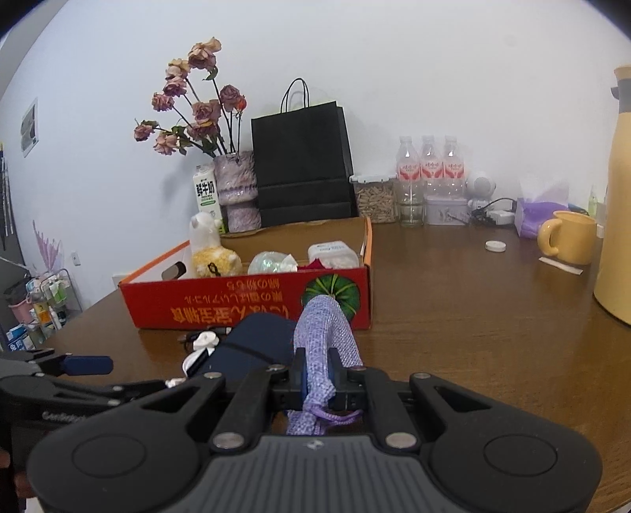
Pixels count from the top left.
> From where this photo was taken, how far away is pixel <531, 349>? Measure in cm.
Approximately 22.2 centimeters
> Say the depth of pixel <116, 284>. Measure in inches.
Approximately 50.0 inches
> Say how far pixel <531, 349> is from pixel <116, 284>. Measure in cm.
Approximately 162.3 centimeters
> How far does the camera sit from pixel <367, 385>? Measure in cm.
Approximately 8.9 centimeters
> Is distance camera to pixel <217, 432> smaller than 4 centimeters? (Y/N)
N
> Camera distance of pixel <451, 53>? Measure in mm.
Approximately 559 millimeters
